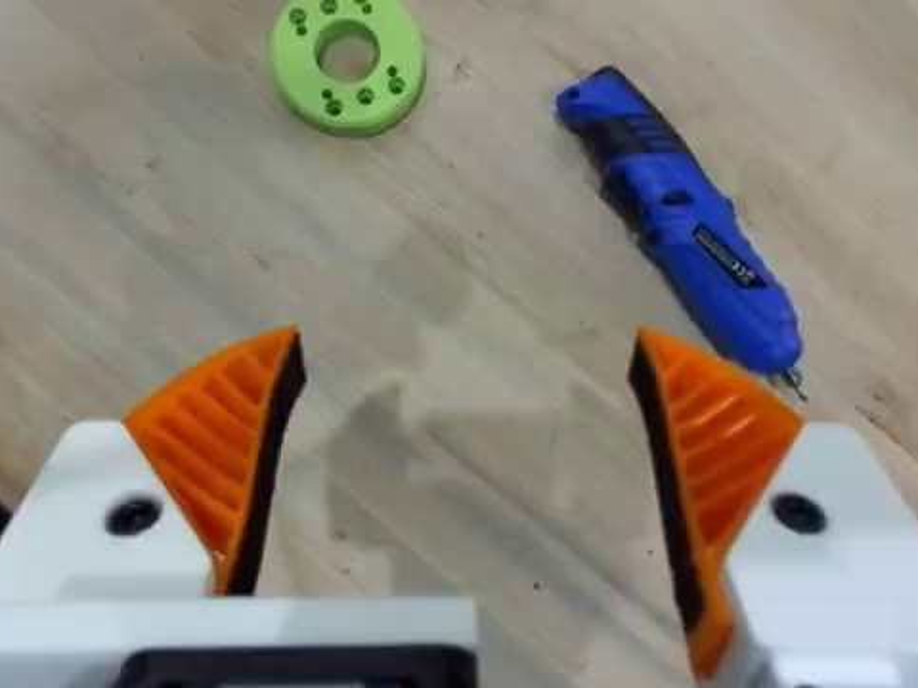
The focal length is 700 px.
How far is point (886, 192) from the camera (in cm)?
43.9
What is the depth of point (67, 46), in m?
0.414
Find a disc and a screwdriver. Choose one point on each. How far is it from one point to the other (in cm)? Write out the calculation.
Disc: at (347, 62), depth ≈ 42.0 cm
Screwdriver: at (683, 218), depth ≈ 38.9 cm
Offset across the image ≈ 21.6 cm
Depth offset = 42.0 - 38.9 = 3.1 cm
Straight-line distance = √(offset across the image² + depth offset²) = √(21.6² + 3.1²) = 21.8 cm
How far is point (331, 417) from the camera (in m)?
0.408
